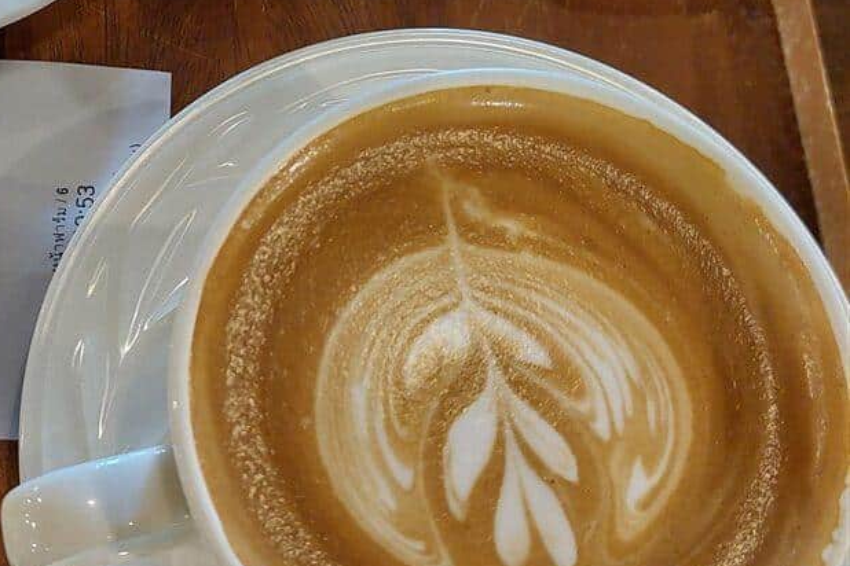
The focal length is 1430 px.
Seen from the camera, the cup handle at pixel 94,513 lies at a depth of 21.4 cm.
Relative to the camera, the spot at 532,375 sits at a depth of 22.9 cm.
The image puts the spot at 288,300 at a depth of 23.0 cm.
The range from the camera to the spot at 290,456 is 22.4 cm.
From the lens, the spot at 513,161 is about 23.7 cm away.
